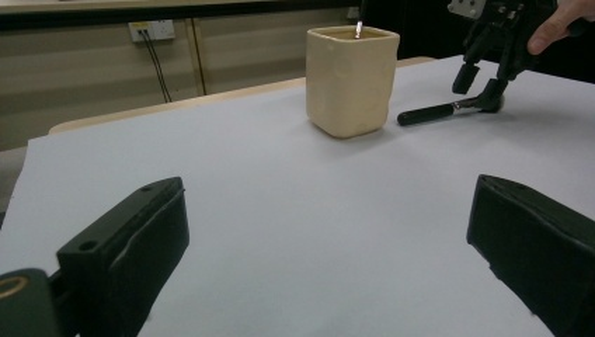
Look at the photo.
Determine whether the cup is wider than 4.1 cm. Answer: Yes.
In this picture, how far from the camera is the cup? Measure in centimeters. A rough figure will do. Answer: That's 30 cm.
